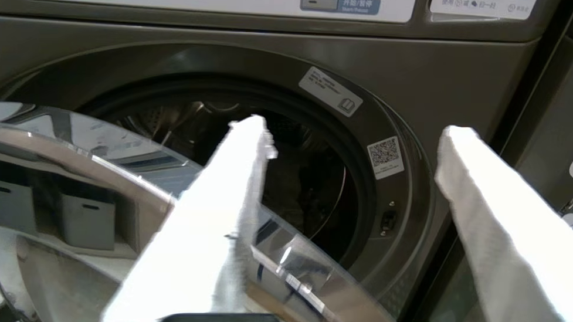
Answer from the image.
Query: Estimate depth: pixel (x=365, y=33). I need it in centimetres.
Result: around 30.2 cm
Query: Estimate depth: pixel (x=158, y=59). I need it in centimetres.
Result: around 33.0 cm
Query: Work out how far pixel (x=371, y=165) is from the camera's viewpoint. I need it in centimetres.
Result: around 48.5 cm
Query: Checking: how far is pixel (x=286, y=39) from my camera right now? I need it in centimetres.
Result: around 29.8 cm
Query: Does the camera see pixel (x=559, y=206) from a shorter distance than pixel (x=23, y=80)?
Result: no
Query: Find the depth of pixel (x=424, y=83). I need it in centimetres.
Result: around 34.7 cm
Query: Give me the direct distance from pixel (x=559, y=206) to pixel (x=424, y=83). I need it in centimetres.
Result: around 28.4 cm
